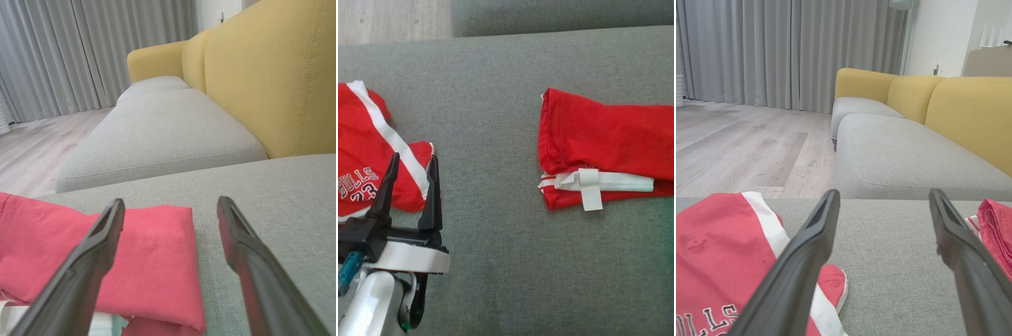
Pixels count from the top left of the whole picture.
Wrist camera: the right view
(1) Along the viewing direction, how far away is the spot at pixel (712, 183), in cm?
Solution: around 121.6 centimetres
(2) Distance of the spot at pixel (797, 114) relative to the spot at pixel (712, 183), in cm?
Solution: around 210.1 centimetres
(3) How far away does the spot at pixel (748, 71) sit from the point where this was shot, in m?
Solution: around 3.331 metres
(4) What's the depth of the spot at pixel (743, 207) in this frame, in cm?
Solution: around 26.3 centimetres
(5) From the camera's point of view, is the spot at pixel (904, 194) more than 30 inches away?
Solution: no
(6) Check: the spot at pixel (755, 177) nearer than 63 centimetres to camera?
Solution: no
